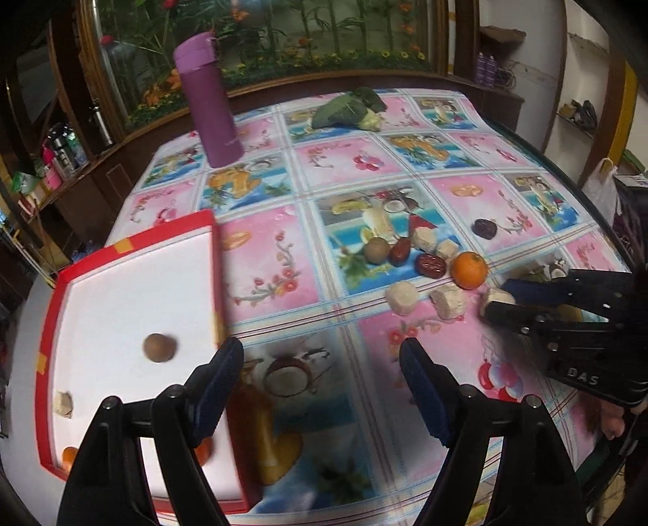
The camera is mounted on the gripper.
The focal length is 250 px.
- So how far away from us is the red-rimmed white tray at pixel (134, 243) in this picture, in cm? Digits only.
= 22.0
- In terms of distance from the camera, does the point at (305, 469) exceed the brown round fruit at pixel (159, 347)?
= no
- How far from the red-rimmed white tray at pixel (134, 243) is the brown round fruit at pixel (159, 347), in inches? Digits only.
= 5.7
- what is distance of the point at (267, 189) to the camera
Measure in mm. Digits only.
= 287
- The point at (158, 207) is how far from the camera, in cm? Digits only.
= 30.1
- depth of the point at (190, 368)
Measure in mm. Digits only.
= 157
